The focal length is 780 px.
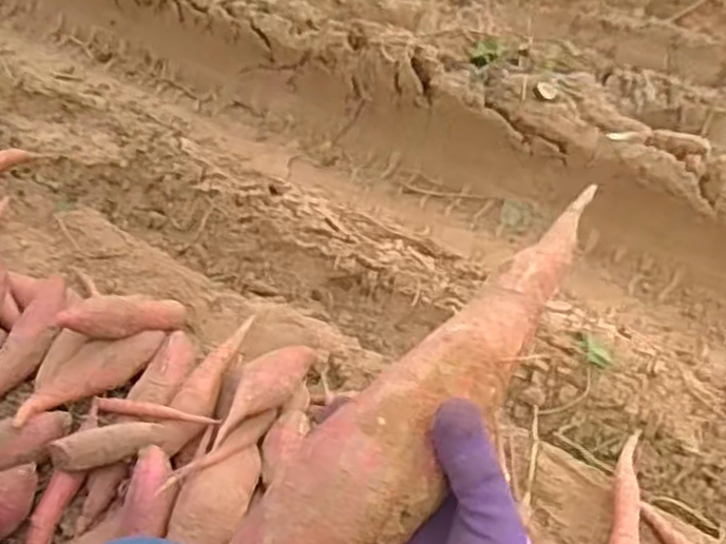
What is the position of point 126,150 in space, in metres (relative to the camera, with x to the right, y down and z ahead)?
(-0.402, -0.201, 1.301)

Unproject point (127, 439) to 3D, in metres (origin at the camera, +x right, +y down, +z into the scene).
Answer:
(-0.241, 0.170, 0.755)

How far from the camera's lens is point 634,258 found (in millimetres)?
1291

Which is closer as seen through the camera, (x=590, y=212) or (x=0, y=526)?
(x=0, y=526)

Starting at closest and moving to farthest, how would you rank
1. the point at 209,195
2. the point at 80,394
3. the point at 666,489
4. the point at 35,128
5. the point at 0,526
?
1. the point at 0,526
2. the point at 80,394
3. the point at 666,489
4. the point at 209,195
5. the point at 35,128

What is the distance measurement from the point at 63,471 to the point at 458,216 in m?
0.801

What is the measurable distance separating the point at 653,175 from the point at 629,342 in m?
0.281

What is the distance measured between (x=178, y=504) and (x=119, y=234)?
1.812ft

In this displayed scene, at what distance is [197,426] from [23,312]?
0.269 metres

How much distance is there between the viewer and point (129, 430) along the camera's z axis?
75.8cm

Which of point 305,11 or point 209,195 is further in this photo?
point 305,11

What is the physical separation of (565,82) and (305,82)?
0.435 meters

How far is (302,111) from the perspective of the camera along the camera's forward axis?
4.784 feet

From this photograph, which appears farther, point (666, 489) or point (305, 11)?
point (305, 11)

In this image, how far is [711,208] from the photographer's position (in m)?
1.224

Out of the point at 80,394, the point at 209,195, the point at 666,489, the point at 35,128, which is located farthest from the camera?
the point at 35,128

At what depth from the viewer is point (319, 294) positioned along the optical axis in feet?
3.827

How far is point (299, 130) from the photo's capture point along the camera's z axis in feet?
4.770

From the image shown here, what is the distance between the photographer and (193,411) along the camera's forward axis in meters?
0.820

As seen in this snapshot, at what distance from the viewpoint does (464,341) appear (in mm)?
380

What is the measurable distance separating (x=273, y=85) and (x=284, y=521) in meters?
1.239

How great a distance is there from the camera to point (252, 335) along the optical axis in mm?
1015

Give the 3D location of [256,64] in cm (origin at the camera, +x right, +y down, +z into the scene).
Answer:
(-20.5, -37.8, 148.7)
